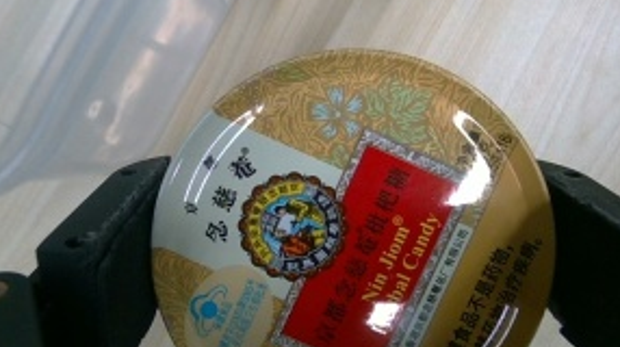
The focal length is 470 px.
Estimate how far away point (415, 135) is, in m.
0.077
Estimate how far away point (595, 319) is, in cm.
7.5
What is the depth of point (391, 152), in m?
0.077
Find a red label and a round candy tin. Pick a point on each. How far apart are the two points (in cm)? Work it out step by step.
Red label: at (354, 298), depth ≈ 7.8 cm
Round candy tin: at (354, 235), depth ≈ 7.8 cm
Offset across the image ≈ 1.1 cm
Depth offset = 7.8 - 7.8 = 0.0 cm
Straight-line distance = √(offset across the image² + depth offset²) = √(1.1² + 0.0²) = 1.1 cm
